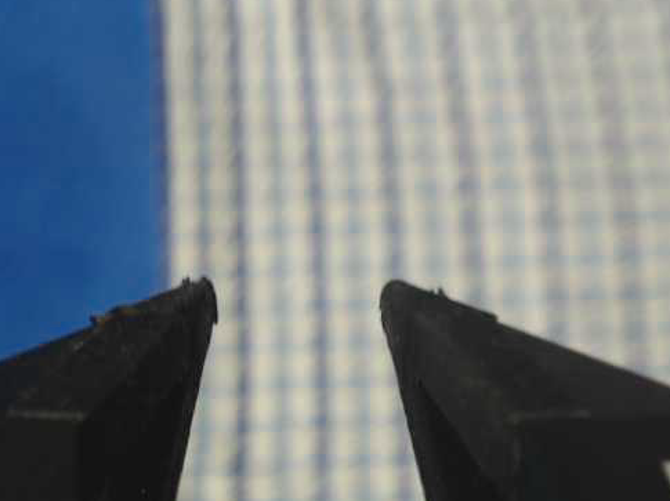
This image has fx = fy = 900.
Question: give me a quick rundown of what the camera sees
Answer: Two dark gripper fingers reach in from the bottom corners with a gap between them. Behind them is a whitish surface with blue and purplish checked lines that looks like cloth. A plain blue area fills the upper left.

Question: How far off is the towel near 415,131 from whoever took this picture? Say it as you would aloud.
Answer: Thirty-two centimetres.

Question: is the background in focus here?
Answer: No, the background is quite blurry, while the gripper tips are somewhat sharper.

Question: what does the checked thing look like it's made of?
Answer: It looks like woven fabric, though it's too blurry to be certain.

